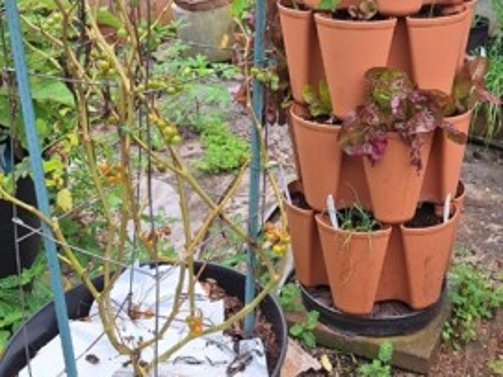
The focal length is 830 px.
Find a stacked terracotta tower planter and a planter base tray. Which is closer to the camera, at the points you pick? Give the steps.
Stacked terracotta tower planter: at (379, 39), depth ≈ 167.1 cm
Planter base tray: at (374, 320), depth ≈ 187.3 cm
Depths: 167.1 < 187.3
Closer to the camera: stacked terracotta tower planter
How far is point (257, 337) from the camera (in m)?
1.446
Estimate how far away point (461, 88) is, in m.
1.829
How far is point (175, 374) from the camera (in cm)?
139.1
